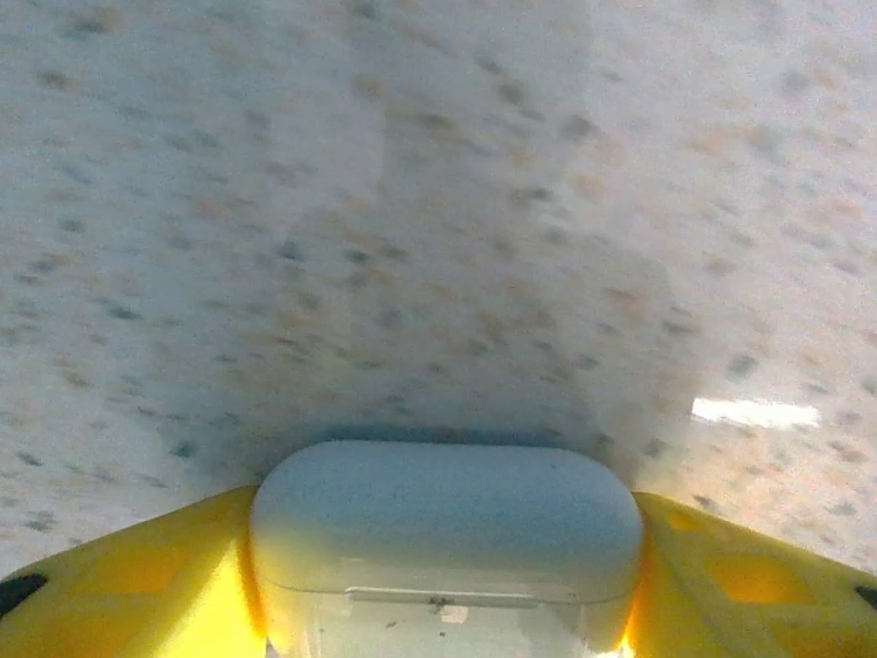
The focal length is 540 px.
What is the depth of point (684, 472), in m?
0.090
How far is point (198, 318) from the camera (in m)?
0.081
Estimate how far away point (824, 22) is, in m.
0.062
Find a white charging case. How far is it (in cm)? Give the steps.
Location: (398, 549)
Edges: (252, 549), (640, 549)
Size in pixels = 640 - 252 = 388 px
Real size ≈ 5.4 cm
Depth = focal length * real size / size in pixels = 540 * 5.4 / 388 = 7.5 cm
